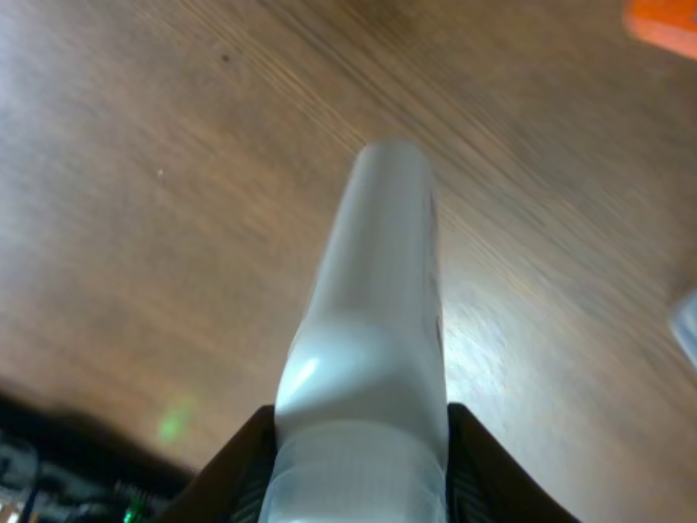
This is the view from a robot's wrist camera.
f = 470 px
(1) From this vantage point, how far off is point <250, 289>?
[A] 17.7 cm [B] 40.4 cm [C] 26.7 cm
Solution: C
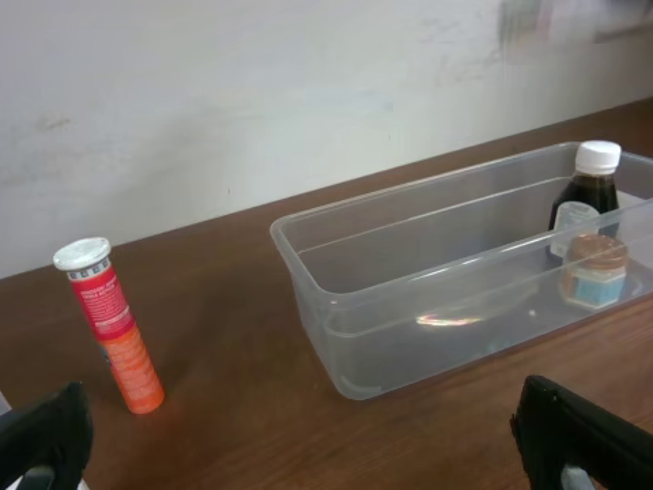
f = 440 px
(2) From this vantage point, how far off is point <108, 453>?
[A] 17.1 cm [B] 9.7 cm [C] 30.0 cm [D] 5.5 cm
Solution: C
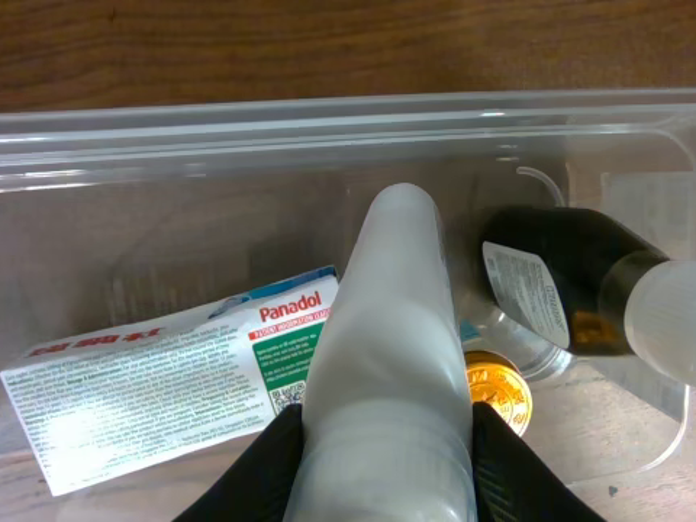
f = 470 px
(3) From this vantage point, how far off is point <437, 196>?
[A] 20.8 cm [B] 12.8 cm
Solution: A
